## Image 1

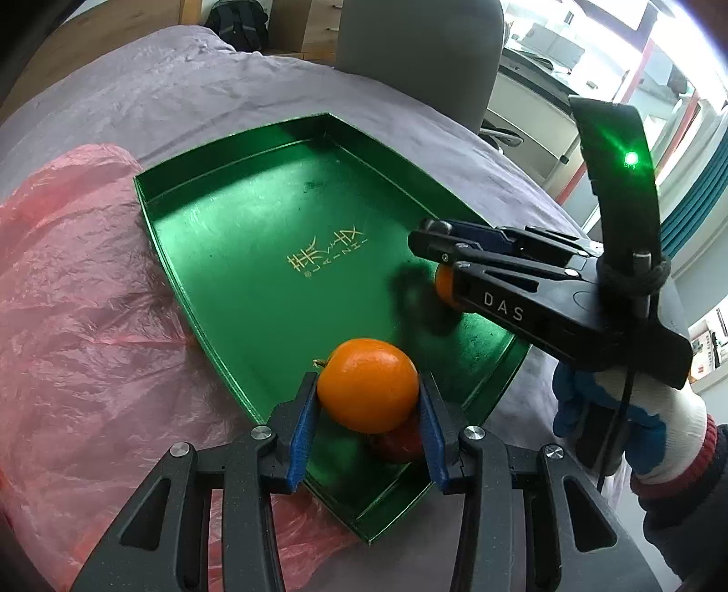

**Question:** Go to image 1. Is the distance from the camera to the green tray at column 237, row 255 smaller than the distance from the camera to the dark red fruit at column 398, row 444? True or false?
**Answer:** False

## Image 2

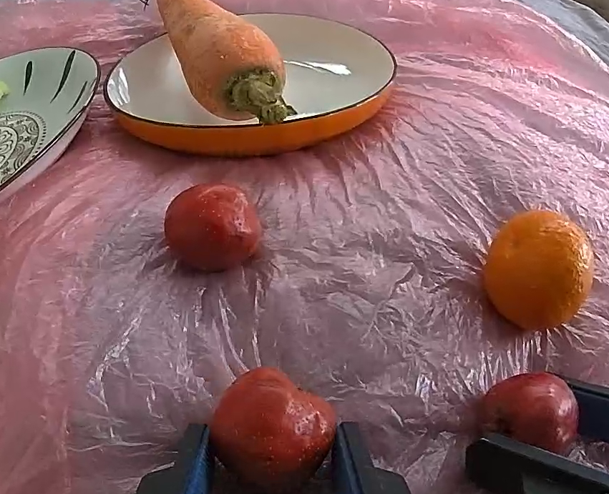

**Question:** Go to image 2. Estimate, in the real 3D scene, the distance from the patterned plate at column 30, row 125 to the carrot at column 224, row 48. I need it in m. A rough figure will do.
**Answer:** 0.14 m or so.

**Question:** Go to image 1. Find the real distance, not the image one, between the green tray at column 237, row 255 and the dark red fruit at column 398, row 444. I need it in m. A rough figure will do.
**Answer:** They're about 0.15 m apart.

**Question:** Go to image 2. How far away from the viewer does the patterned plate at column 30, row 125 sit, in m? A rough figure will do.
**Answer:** It's roughly 0.23 m from the lens.

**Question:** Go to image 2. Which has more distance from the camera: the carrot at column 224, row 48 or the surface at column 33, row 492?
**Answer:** Probably the carrot at column 224, row 48.

